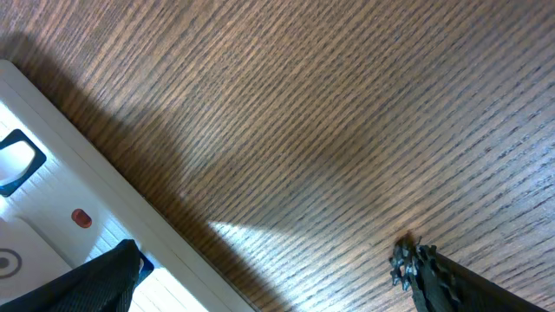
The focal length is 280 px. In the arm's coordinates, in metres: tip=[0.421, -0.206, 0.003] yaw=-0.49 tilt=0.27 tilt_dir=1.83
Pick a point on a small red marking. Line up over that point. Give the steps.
Small red marking: at (81, 218)
Where the gripper would land: (280, 237)
Gap right in the image ≈ -0.068 m
Gap up in the image ≈ 0.011 m
Image right, in the arm's axes = (cos(yaw), sin(yaw)) = (cos(-0.49), sin(-0.49)) = (0.882, -0.471)
Image up, in the arm's axes = (-sin(yaw), cos(yaw)) = (0.471, 0.882)
Move = gap right × image right + gap up × image up = -0.068 × (0.882, -0.471) + 0.011 × (0.471, 0.882) = (-0.055, 0.042) m
New position = tip + move = (0.421, -0.206) + (-0.055, 0.042) = (0.366, -0.164) m
Distance to move = √((-0.055)² + 0.042²) = 0.069 m
Lined up before moving (within 0.02 m)? 0.069 ≥ 0.02, so no
